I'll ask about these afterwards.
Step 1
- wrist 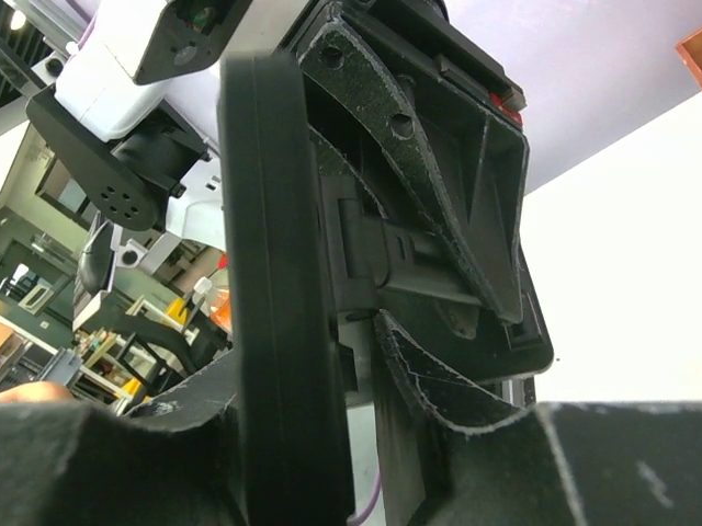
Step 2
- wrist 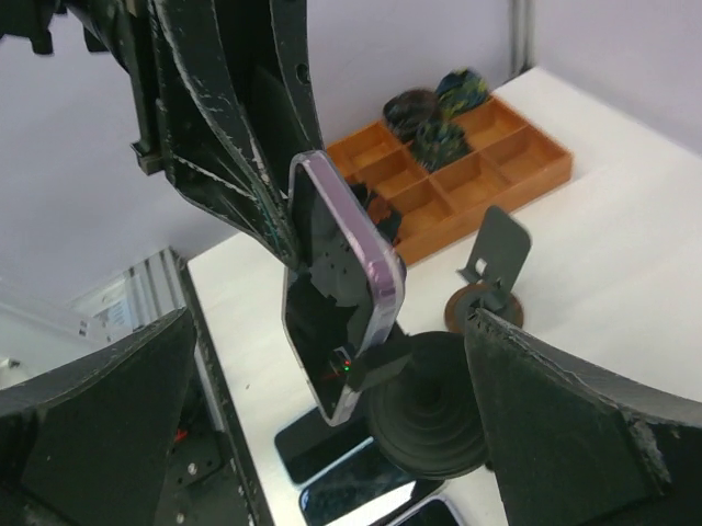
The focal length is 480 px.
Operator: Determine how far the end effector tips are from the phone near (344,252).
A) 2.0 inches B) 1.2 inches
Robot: B)
